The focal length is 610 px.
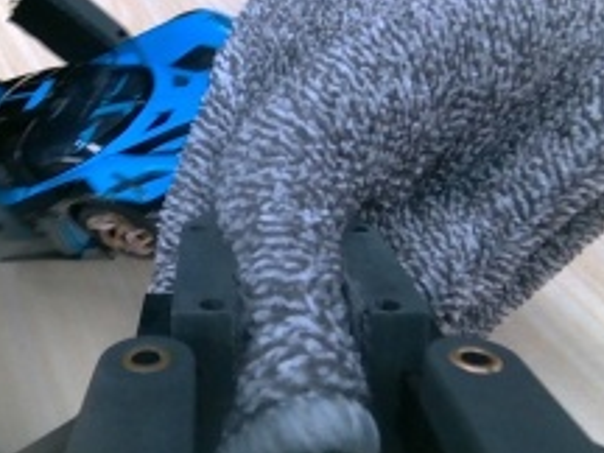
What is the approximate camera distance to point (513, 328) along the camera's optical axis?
197 mm

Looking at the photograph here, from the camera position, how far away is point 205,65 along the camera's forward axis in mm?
149

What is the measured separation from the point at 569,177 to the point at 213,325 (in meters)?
0.069

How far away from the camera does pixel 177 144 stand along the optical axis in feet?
0.448

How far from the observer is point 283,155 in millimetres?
97

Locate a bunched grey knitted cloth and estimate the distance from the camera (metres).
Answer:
(451, 102), 0.102 metres

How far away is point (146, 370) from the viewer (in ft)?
0.216

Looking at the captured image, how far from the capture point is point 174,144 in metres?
0.137

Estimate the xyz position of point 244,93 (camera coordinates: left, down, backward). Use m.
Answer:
(0.011, -0.025, -0.115)

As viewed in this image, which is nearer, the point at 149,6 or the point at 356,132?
the point at 356,132

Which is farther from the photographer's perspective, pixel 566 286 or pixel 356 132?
pixel 566 286

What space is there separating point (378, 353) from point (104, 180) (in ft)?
0.266

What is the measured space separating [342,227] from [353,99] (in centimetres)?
2.1

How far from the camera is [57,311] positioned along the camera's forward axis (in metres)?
0.213

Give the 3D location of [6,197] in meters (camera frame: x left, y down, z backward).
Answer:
(0.077, -0.008, -0.150)

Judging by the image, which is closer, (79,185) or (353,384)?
(353,384)

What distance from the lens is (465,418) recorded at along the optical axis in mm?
62

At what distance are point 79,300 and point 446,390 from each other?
0.583ft
